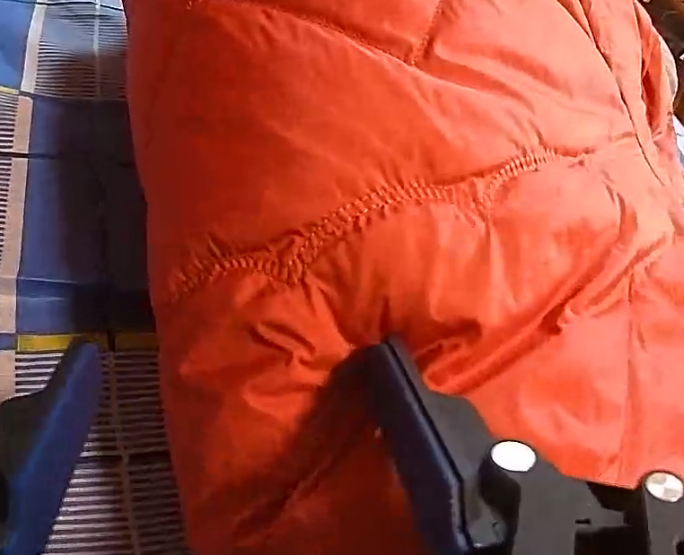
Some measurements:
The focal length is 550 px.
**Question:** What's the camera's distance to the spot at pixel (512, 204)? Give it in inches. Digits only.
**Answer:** 4.9

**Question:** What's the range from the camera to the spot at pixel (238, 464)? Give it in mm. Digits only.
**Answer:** 111

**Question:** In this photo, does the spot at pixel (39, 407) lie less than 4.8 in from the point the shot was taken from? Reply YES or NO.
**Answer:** YES

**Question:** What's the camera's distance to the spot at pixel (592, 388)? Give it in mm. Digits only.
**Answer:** 121

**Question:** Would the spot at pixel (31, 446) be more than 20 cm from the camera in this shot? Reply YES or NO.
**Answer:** NO

